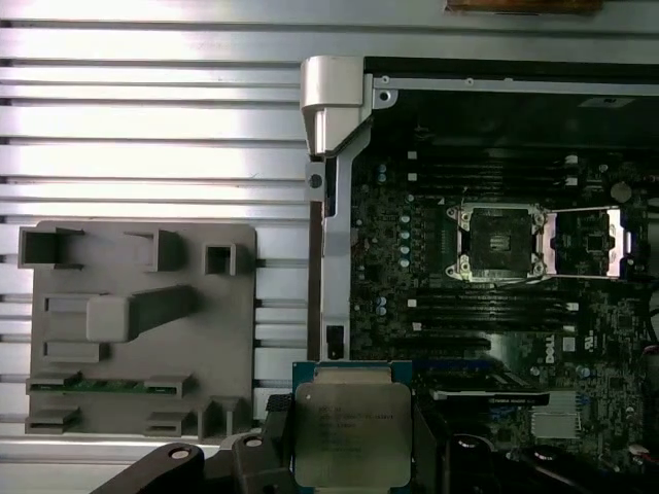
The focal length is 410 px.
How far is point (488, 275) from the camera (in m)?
0.38
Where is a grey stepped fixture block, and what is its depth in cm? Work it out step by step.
Location: (179, 297)
Edges: (32, 328), (253, 334)
Size in pixels = √((253 − 32)² + (334 − 328)²) = 221 px
Physical size ≈ 21.9 cm
Depth = focal length × physical size ÷ size in pixels = 410 × 21.9 ÷ 221 = 40.6 cm
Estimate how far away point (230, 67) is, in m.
0.41
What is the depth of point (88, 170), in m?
0.41
